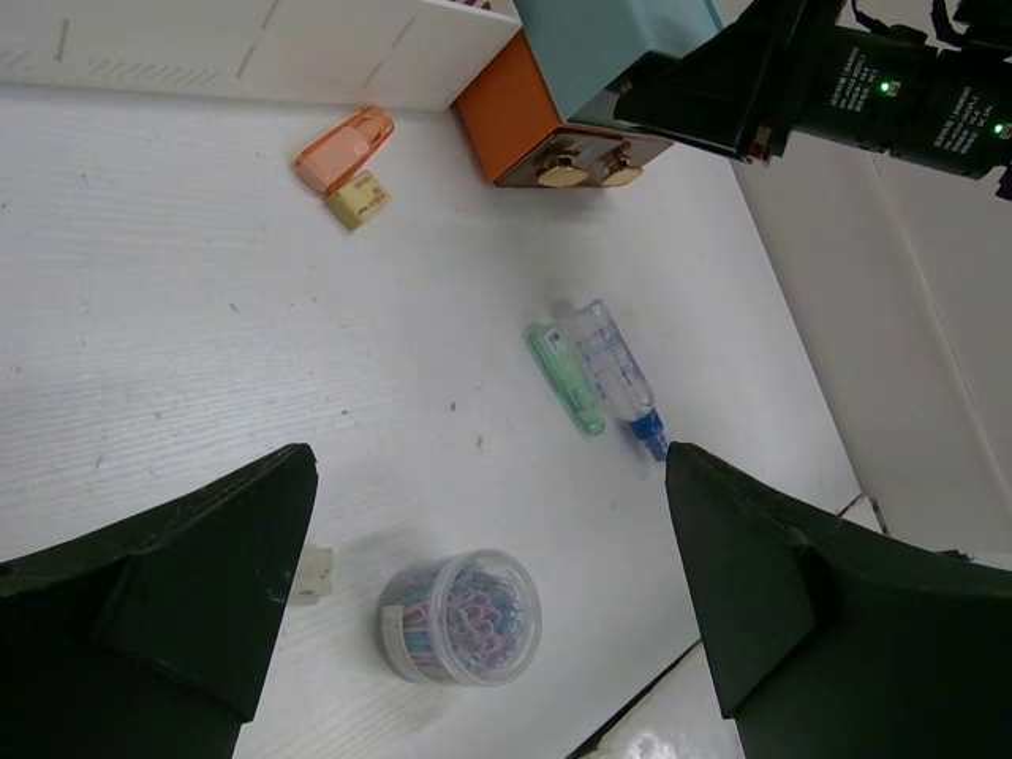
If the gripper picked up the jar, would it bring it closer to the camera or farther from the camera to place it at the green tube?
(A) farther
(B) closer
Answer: (A)
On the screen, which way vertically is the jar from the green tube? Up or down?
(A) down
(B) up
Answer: (A)
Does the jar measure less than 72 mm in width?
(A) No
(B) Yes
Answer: (B)
